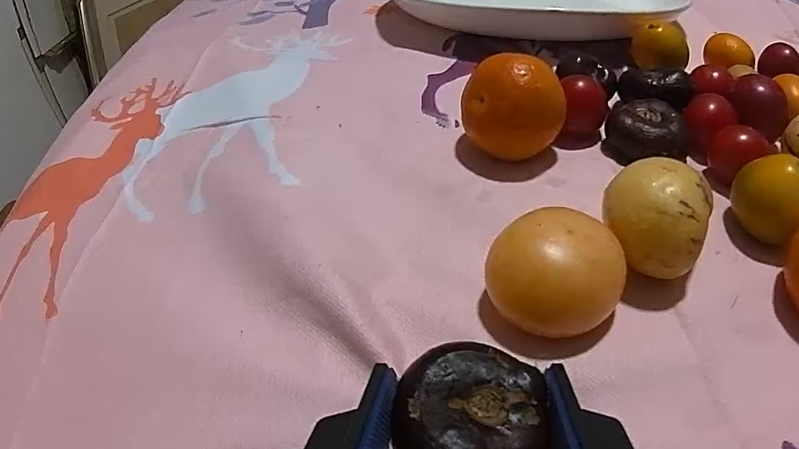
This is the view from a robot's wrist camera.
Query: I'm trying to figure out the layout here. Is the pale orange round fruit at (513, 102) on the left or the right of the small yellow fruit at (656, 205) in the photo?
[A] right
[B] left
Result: B
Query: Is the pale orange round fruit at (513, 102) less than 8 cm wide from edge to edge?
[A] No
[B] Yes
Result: B
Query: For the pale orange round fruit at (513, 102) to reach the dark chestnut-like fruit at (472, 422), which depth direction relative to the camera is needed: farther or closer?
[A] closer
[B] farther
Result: A
